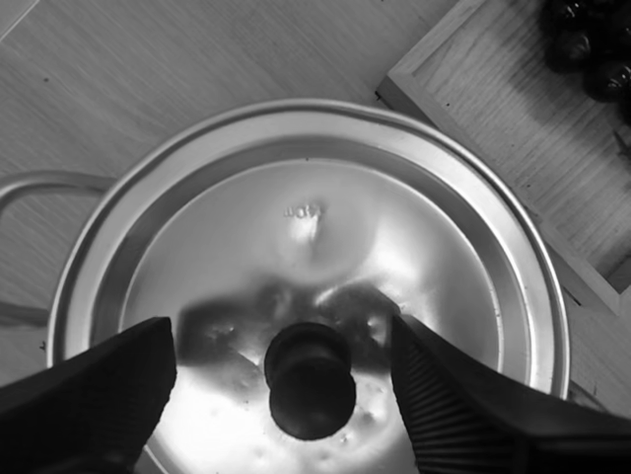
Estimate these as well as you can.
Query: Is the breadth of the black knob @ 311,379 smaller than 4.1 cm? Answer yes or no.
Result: Yes.
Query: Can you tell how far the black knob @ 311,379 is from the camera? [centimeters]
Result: Roughly 9.8 cm.
